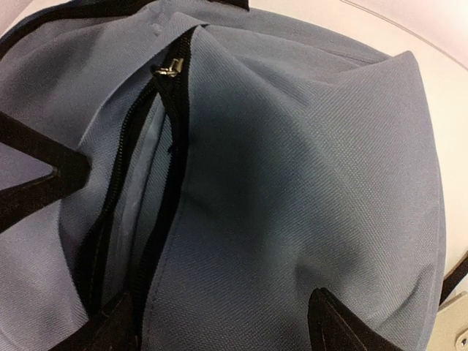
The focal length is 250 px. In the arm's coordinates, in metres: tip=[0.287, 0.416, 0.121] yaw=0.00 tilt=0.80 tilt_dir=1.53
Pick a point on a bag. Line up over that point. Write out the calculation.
Bag: pixel (220, 178)
Where the gripper would land: (233, 300)
Gap right in the picture ≈ -0.006 m
Gap up in the picture ≈ 0.055 m
Picture right, in the arm's axes = (cos(yaw), sin(yaw)) = (cos(0.00), sin(0.00)) = (1.000, 0.000)
Picture up, in the arm's axes = (-sin(yaw), cos(yaw)) = (0.000, 1.000)
Move = gap right × picture right + gap up × picture up = -0.006 × (1.000, 0.000) + 0.055 × (0.000, 1.000) = (-0.006, 0.055) m
Goal = tip + move = (0.287, 0.416) + (-0.006, 0.055) = (0.281, 0.471) m
Length of the move = √((-0.006)² + 0.055²) = 0.055 m
Lined up before the move (within 0.02 m)? 0.055 ≥ 0.02, so no
